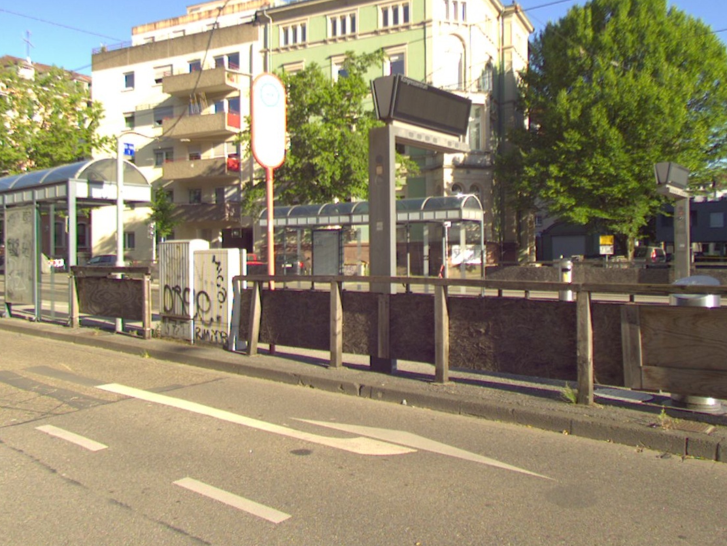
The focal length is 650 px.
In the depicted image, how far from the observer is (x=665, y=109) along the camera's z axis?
27706 mm

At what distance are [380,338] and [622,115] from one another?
24952mm

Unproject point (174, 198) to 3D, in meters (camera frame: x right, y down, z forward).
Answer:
(-12.72, -4.91, 43.27)

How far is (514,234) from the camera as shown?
1590 inches

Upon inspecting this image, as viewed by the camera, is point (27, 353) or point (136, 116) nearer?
point (27, 353)

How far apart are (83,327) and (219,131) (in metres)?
29.8

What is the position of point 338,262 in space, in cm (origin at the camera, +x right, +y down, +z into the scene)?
(-87, -34, 2272)

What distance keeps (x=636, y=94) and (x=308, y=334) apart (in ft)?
84.1

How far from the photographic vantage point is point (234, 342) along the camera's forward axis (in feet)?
28.7

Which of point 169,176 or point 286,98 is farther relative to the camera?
point 169,176

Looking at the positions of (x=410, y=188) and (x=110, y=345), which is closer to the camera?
(x=110, y=345)

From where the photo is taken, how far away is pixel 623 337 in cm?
548

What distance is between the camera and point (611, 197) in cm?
3476

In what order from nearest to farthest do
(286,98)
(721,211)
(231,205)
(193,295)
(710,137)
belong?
(286,98), (193,295), (710,137), (231,205), (721,211)

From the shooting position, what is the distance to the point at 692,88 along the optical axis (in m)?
28.7

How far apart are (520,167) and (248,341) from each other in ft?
88.8

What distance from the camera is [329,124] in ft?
108

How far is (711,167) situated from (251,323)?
30728 mm

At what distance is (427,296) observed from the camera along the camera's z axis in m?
6.72

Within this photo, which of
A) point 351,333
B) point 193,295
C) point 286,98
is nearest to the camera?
point 351,333

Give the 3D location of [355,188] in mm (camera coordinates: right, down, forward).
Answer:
(-375, -3839, 30376)

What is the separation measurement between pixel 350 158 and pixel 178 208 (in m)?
17.9

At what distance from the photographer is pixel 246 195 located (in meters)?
33.8
